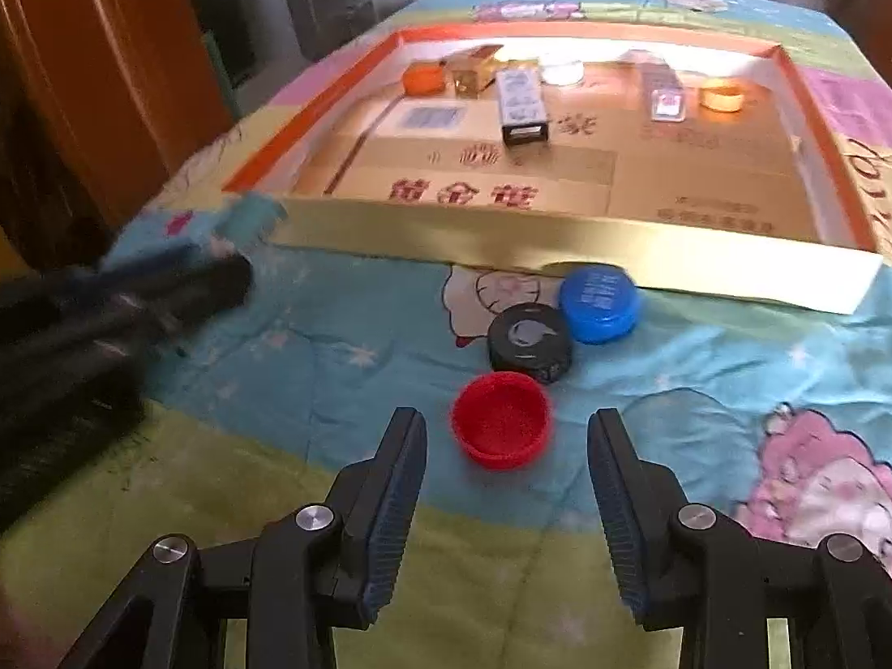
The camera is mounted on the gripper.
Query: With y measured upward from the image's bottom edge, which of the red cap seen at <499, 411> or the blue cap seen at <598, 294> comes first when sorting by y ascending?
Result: the red cap
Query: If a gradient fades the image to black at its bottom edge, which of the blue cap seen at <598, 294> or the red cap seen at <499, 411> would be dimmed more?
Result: the red cap
